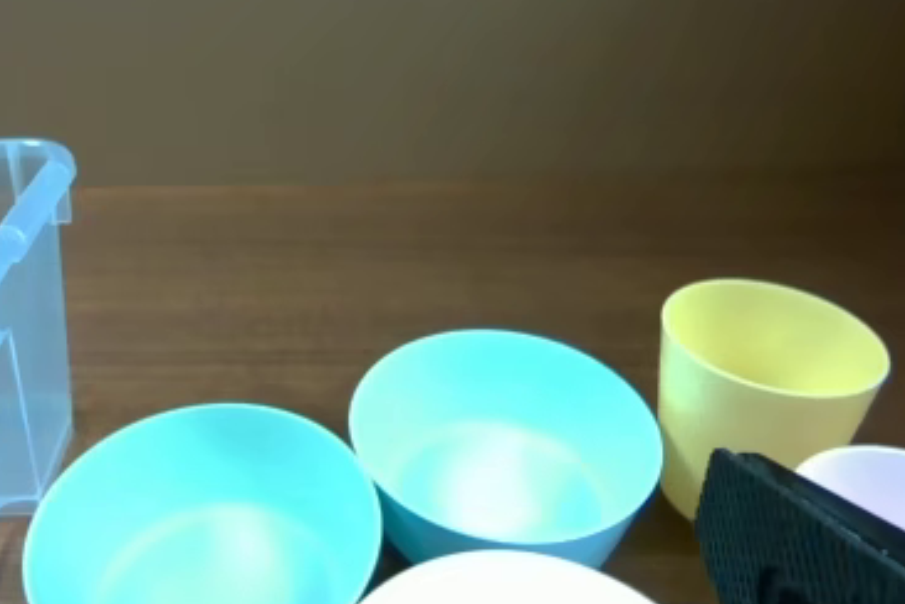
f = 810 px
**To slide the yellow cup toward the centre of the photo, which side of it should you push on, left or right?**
Right

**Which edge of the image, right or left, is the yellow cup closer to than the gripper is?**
Right

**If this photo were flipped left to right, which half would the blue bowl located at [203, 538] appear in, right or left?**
Right

